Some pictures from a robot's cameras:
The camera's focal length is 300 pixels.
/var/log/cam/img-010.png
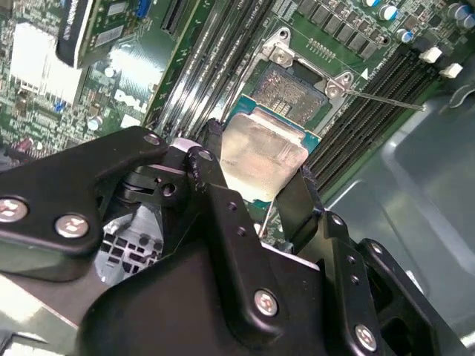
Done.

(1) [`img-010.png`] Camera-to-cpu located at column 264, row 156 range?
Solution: roughly 14.4 cm
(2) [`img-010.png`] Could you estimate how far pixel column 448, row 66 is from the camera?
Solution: roughly 19.0 cm
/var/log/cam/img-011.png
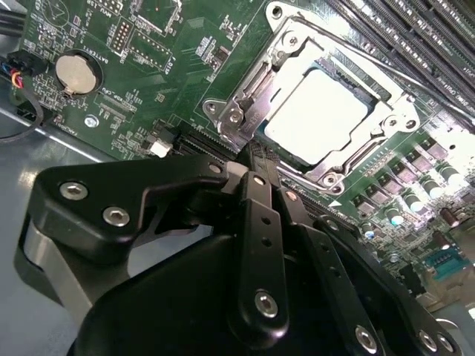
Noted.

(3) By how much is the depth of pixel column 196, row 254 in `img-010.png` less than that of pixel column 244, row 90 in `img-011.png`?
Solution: 7.5 cm
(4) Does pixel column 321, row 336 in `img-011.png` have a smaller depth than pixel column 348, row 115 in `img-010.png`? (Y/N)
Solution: Y
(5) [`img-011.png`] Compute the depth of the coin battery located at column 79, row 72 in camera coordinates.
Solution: roughly 14.6 cm
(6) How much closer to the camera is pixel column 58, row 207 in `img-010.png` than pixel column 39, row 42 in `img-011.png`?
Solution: 8.2 cm
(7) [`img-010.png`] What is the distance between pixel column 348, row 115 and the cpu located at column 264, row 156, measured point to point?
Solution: roughly 11.3 cm
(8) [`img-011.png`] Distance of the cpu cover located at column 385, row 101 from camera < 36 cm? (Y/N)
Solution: Y
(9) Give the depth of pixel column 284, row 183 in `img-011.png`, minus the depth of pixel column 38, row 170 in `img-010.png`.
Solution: 11.8 cm
